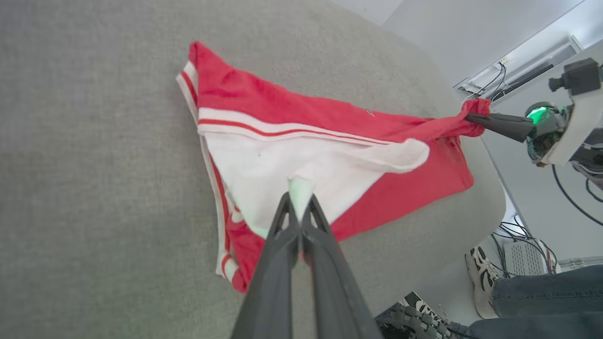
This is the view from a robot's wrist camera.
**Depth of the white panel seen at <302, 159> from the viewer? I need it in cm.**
19.3 cm.

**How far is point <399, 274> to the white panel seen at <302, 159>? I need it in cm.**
17.3 cm.

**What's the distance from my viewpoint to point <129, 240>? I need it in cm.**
14.4 cm.

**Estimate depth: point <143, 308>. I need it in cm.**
13.9 cm.

